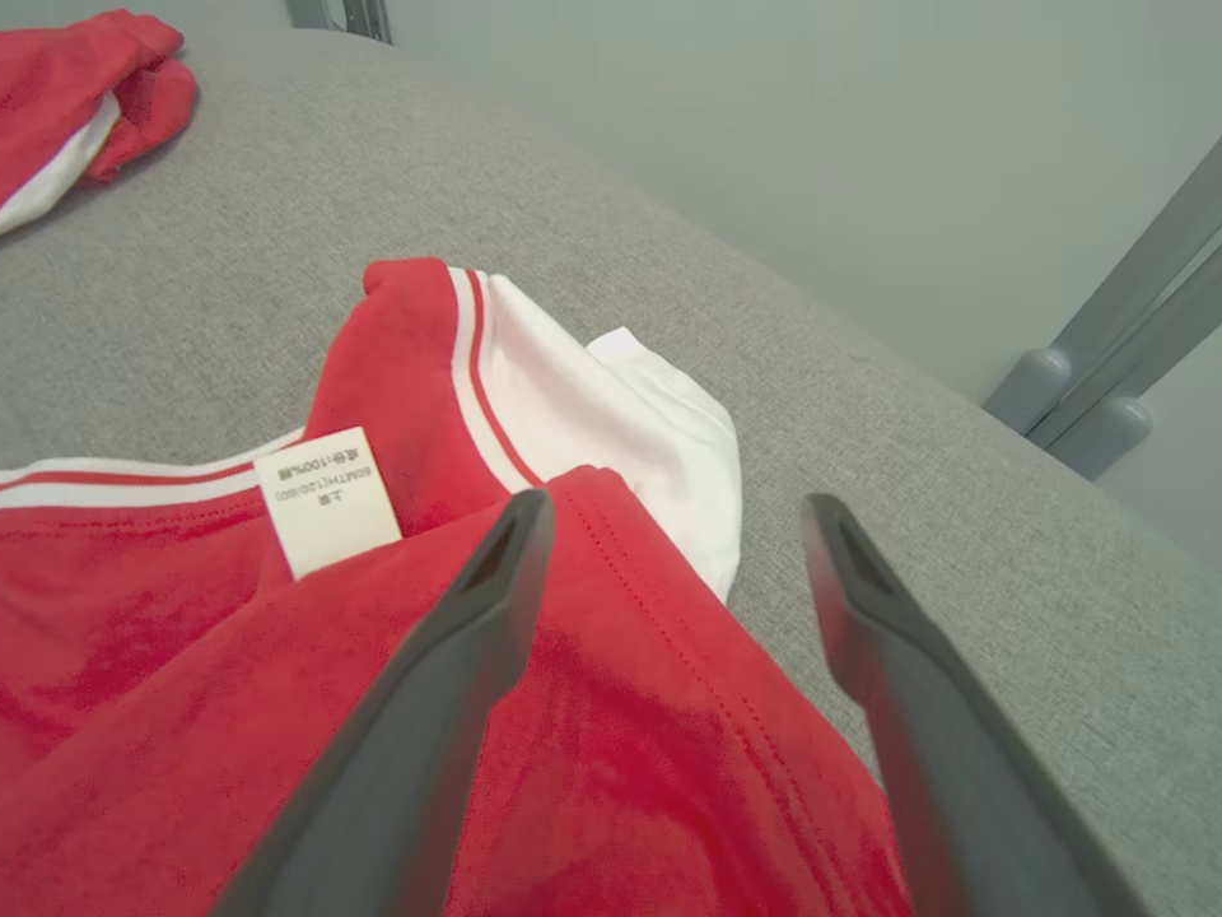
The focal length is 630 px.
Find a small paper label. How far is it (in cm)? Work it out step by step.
Pixel: (323, 488)
Endpoints: (305, 442), (348, 556)
Span in pixels = √((348 − 305)² + (556 − 442)²) = 122 px
Physical span ≈ 3.0 cm
Depth = focal length × physical span ÷ span in pixels = 630 × 3.0 ÷ 122 = 15.5 cm
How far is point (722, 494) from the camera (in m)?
0.19
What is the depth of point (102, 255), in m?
0.23
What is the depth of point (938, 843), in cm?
6.1
